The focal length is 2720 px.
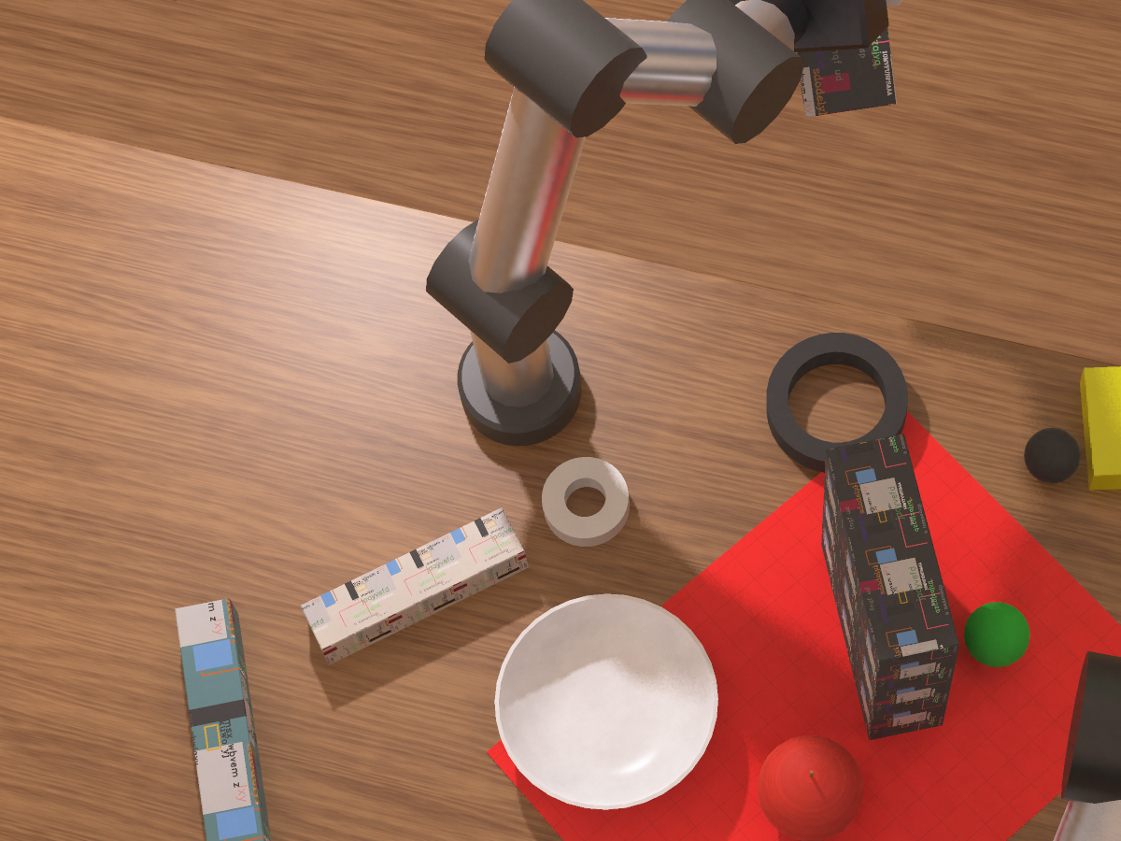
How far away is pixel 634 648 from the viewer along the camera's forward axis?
2.054 metres

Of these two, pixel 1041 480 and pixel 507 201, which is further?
pixel 1041 480

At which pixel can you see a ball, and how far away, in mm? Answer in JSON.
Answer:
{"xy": [997, 634], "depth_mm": 1998}

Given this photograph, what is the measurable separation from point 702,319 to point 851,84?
0.746 ft

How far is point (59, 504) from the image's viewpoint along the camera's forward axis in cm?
214.4

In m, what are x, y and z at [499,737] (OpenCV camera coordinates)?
(-0.046, 0.238, 2.046)

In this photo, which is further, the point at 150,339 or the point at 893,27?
the point at 893,27

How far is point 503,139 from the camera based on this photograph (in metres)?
1.849

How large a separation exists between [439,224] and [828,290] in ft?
2.595

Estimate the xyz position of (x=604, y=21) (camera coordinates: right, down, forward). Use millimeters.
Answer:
(29, -261, 1782)

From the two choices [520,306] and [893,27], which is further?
[893,27]

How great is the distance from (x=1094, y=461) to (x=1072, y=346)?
81.5 cm

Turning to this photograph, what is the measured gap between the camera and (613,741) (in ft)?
6.669

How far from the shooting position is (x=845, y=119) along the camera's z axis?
298.1 cm

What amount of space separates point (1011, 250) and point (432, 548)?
105.8cm

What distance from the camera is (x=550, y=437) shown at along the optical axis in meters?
2.131

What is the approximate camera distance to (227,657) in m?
2.045

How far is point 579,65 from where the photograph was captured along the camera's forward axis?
175.5cm
